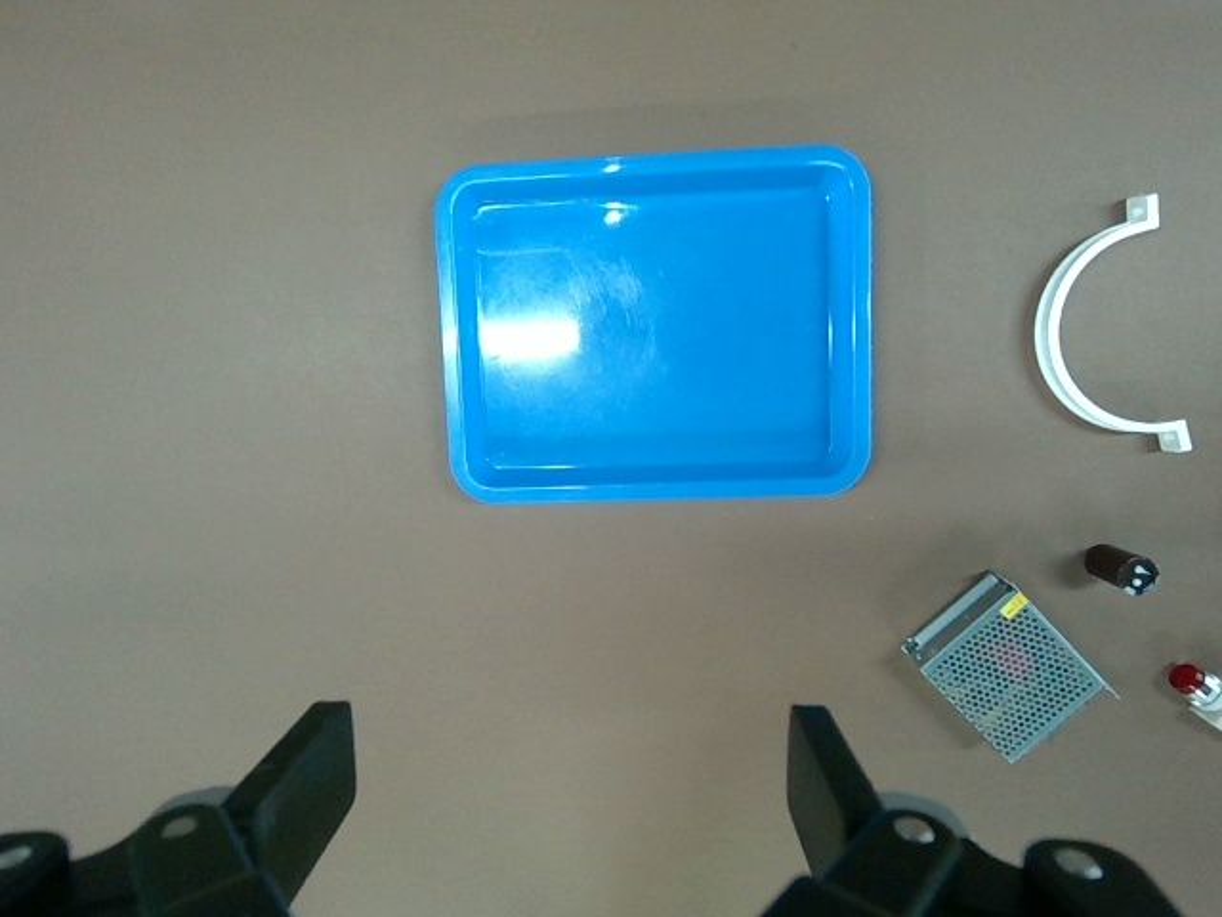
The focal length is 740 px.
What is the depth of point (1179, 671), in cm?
60.0
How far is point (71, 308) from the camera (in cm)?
62.9
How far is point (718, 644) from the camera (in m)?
0.631
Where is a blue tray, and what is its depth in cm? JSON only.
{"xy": [655, 316], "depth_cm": 59.8}
